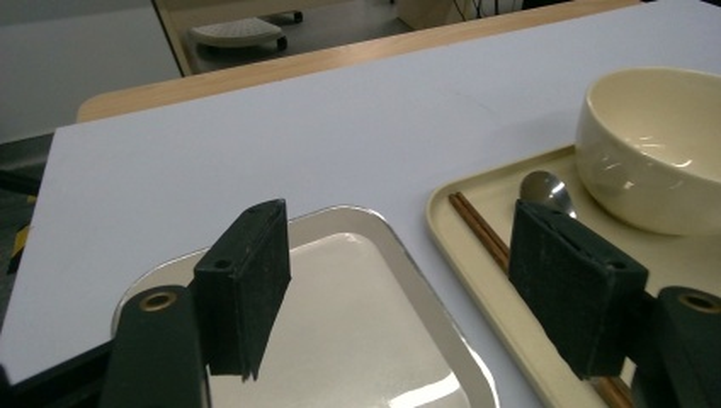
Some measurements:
- Is the spot at column 238, row 191 in excess of 10 centimetres from the lens? (yes/no)
- Yes.
- Is the spot at column 536, row 62 in excess of 20 centimetres from the lens? (yes/no)
- Yes.
- Is the spot at column 284, row 87 in excess of 20 centimetres from the lens? (yes/no)
- Yes.
